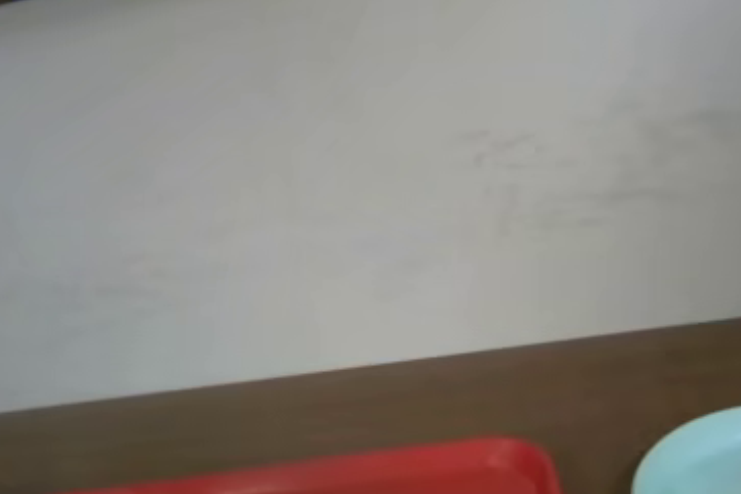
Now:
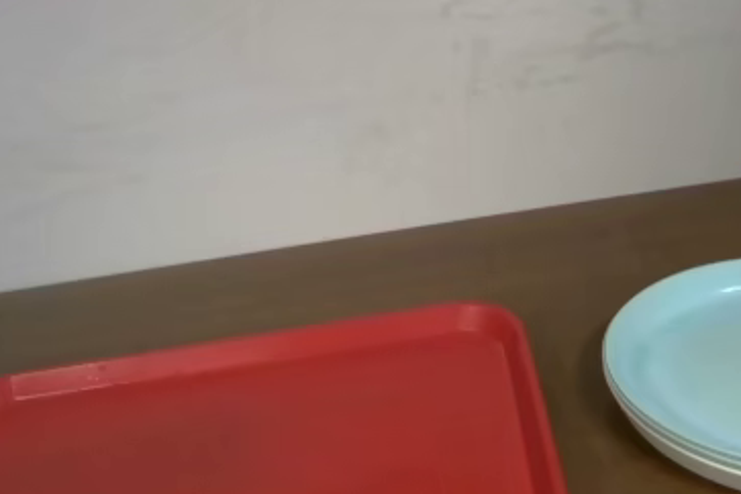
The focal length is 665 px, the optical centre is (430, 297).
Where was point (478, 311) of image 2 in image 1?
[509, 447]
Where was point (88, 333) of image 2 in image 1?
[131, 453]
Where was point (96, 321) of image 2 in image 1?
[139, 441]
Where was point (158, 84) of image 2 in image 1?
[214, 221]
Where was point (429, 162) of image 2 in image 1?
[462, 295]
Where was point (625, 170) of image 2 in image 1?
[650, 306]
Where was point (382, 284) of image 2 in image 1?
[415, 414]
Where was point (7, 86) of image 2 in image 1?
[77, 220]
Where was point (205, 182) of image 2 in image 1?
[250, 309]
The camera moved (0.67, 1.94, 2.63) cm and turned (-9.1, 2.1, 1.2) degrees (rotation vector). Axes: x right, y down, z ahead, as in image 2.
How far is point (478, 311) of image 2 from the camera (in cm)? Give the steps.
Same point in image 1: (509, 447)
Lens distortion: small
Without the rotation = (509, 447) rotated by (9.1, -2.1, -1.2) degrees = (485, 337)
Parallax in y = 337 − 311 = 26 px
Pixels from centre = 337 − 297 = 40 px
Depth = (focal length × move down − pixels from centre × move ahead) ÷ parallax = (665 × 1.94 − 40 × 2.63) ÷ 26 = (1290.1 − 105.2) ÷ 26 = 1184.9 ÷ 26 = 45.6 cm
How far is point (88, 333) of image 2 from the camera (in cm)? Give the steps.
Same point in image 1: (131, 453)
Lens distortion: small
Without the rotation = (131, 453) rotated by (9.1, -2.1, -1.2) degrees = (111, 353)
Parallax in x = 111 − 88 = 23 px
Pixels from centre = 111 − 430 = -319 px
Depth = (focal length × move right − pixels from centre × move ahead) ÷ parallax = (665 × 0.67 − (-319) × 2.63) ÷ 23 = (445.55 − (-838.97)) ÷ 23 = 1284.52 ÷ 23 = 55.8 cm
